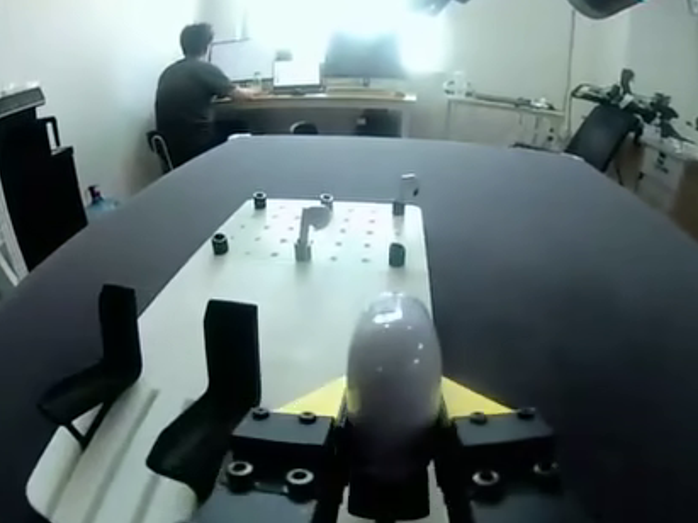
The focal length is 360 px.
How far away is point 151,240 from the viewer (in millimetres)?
269

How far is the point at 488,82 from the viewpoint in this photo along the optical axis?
93.17 inches

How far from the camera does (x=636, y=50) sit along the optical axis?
6.002ft

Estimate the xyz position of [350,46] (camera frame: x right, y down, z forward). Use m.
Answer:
(-0.025, -1.484, 2.165)

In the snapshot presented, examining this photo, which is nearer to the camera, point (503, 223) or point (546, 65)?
point (503, 223)

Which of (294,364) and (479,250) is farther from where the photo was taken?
(479,250)

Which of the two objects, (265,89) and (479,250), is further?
(265,89)

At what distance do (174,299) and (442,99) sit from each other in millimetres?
2471

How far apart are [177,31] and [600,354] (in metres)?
3.040

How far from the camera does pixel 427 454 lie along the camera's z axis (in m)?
0.082

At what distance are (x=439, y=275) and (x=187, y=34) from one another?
2255 millimetres

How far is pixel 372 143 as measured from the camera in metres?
0.577

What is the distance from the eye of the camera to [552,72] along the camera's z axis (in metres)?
2.208

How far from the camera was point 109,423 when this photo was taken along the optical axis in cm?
11.2

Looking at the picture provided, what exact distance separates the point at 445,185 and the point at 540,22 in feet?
9.154

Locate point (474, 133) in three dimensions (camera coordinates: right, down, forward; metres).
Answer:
(0.799, -0.830, 2.102)

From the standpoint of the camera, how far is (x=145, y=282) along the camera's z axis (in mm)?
213

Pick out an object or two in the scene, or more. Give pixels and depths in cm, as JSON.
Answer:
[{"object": "white board", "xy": [360, 247], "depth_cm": 24.4}, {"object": "white earbud case", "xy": [393, 362], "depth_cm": 7.9}]
